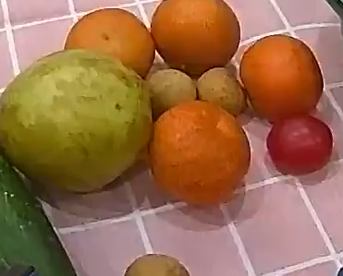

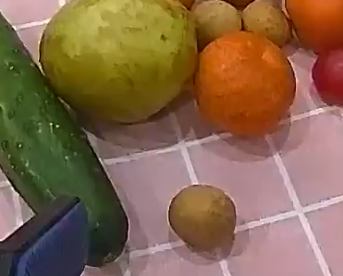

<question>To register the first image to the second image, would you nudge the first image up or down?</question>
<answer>up</answer>
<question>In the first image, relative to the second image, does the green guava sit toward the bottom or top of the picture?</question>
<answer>bottom</answer>
